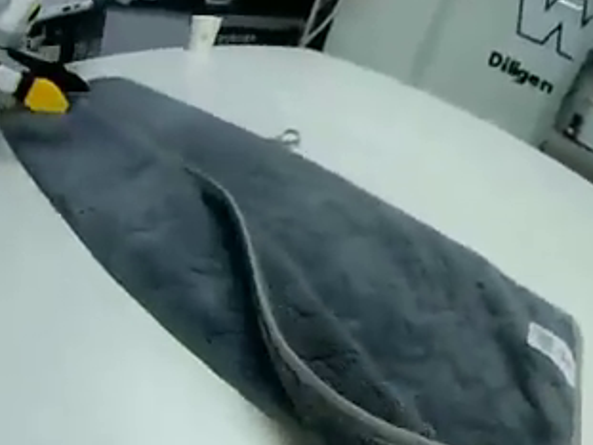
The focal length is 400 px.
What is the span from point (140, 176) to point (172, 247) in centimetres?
10.8

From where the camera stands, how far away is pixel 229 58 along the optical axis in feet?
2.845

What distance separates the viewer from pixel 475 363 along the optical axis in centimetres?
21.3

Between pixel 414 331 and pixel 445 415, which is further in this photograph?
pixel 414 331

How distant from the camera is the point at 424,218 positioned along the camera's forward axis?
0.365 m

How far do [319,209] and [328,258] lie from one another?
0.223 ft

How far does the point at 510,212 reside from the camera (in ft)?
1.469

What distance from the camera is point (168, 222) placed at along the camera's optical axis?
0.912 feet

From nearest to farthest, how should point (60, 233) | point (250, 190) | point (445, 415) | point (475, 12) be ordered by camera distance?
point (445, 415)
point (60, 233)
point (250, 190)
point (475, 12)

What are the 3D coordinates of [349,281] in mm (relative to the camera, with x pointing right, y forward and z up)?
(34, 257, -38)

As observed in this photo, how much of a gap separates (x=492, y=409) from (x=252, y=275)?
6.07 inches

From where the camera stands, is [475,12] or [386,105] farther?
[475,12]

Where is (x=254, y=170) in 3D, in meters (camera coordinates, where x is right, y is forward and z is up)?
(-0.039, 0.371, 0.048)

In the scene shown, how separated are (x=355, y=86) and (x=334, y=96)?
0.151m

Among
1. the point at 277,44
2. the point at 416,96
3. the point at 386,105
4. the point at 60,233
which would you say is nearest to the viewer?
the point at 60,233

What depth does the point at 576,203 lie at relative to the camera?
60.4 centimetres

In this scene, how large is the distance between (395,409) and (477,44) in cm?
276.3

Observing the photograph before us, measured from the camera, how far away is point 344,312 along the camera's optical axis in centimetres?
23.0

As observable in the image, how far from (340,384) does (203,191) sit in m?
0.194

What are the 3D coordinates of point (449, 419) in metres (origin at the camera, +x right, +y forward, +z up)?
(0.076, 0.176, -0.098)

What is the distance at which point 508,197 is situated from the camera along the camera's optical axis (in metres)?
0.494

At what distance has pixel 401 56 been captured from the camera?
2.517 m

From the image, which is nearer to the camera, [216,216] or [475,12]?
[216,216]
